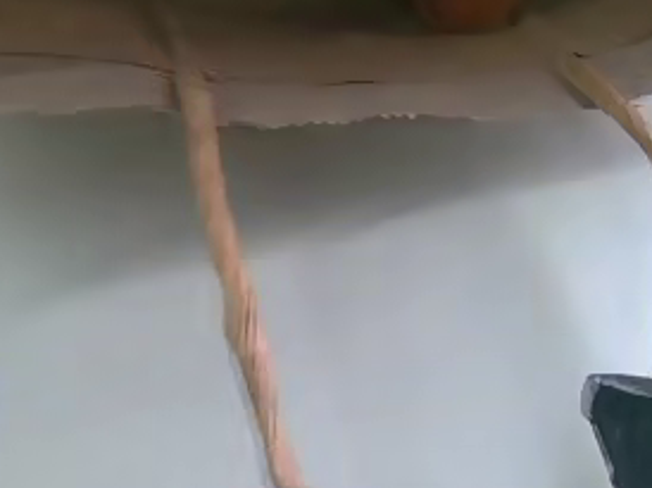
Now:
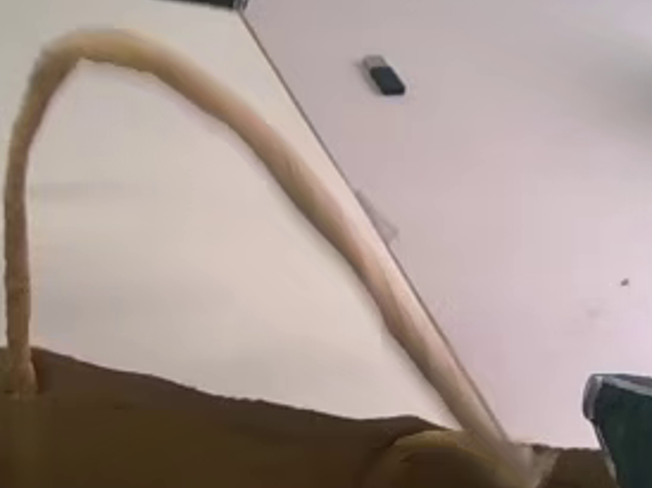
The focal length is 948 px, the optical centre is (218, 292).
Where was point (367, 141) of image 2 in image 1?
out of view
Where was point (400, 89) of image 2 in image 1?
out of view
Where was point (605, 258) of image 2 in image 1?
out of view
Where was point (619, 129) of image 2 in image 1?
out of view
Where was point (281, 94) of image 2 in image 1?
out of view
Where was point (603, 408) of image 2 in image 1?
on the gripper
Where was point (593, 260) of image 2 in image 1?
out of view
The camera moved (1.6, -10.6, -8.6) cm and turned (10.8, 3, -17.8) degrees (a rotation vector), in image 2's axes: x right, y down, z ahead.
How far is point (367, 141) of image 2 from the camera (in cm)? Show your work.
Same point in image 1: out of view, so can't triangulate
Depth by eye ~ 47.1 cm
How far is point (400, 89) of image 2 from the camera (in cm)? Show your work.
Same point in image 1: out of view, so can't triangulate
Depth by eye ~ 51.1 cm
